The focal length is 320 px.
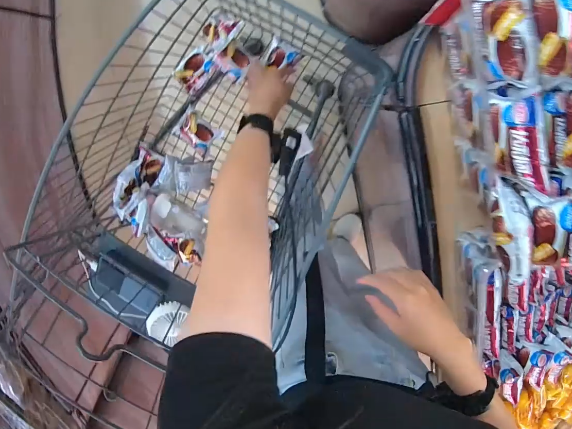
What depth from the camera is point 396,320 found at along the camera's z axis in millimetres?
315

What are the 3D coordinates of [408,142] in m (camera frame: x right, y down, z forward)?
(0.173, -0.103, 0.420)

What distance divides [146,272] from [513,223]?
521 mm

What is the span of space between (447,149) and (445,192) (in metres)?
0.068

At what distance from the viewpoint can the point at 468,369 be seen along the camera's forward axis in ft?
0.922

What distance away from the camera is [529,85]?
0.619 feet

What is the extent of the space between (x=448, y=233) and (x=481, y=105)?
0.243m

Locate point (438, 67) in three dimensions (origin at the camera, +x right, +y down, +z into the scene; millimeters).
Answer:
(199, -200, 358)

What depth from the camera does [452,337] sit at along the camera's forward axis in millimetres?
292

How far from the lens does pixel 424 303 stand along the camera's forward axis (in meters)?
0.304

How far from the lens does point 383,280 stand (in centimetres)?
33.4

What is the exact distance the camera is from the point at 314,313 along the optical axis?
525 millimetres

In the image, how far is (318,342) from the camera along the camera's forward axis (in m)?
0.462

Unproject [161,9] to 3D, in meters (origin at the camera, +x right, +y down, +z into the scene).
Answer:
(-0.217, -0.315, 0.400)

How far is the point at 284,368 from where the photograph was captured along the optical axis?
449 mm
